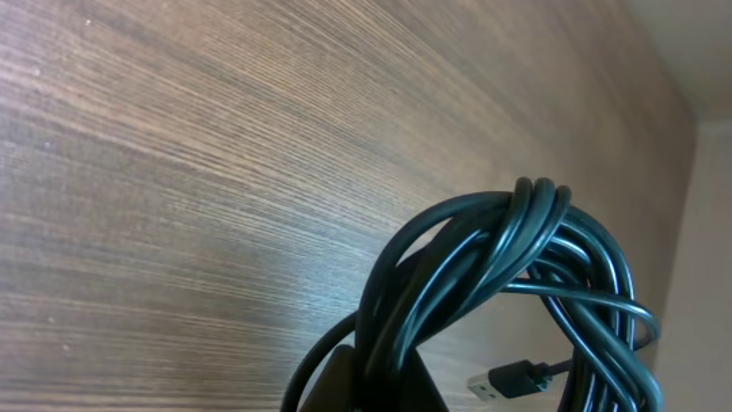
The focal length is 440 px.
What's the camera depth reading for the spot at pixel (60,113) (cm)?
=> 20.5
I'd like the distance from the camera to the spot at pixel (429,73). I need it in cm.
=> 34.9
am i right that the spot at pixel (709,334) is further from camera than the spot at pixel (410,293)
True or false?
=> true
which of the spot at pixel (445,262) and the spot at pixel (283,29) does the camera see from farther away
=> spot at pixel (283,29)
How long would a straight line from the spot at pixel (686,14) to the spot at pixel (283,29) be (cm)?
=> 56.0
Estimate the camera's range to the spot at pixel (686,14). I need it in cm.
=> 55.4
